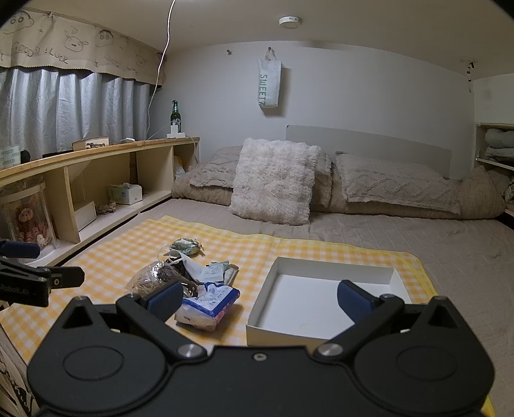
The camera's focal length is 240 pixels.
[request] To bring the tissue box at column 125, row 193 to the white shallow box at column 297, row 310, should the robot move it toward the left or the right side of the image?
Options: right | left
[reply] right
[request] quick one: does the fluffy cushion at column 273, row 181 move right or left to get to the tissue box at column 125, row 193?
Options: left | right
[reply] left
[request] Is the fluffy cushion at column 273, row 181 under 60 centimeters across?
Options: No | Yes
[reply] Yes
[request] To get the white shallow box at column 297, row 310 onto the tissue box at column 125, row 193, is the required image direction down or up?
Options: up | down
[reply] up
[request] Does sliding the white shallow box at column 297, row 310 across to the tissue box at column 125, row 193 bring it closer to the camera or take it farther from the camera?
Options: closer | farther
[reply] farther
